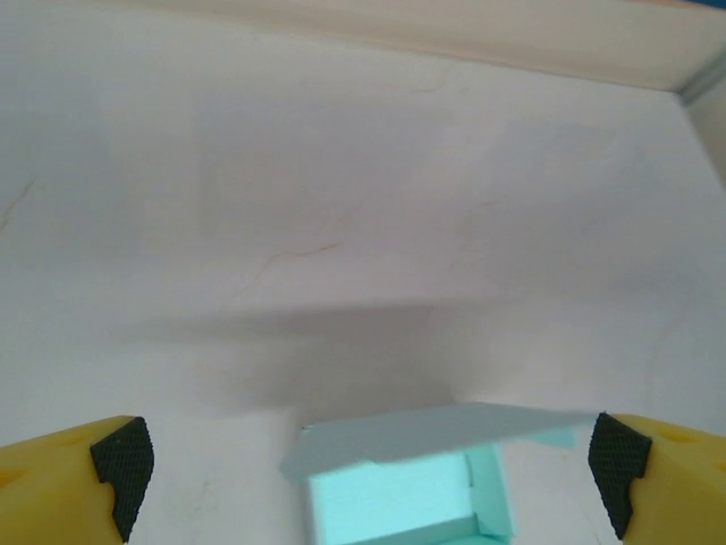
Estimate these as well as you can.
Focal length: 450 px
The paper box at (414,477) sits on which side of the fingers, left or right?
The answer is right.
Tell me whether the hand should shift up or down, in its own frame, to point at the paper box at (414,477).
It's down.
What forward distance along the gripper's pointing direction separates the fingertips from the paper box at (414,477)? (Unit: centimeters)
It's 19.2 cm.
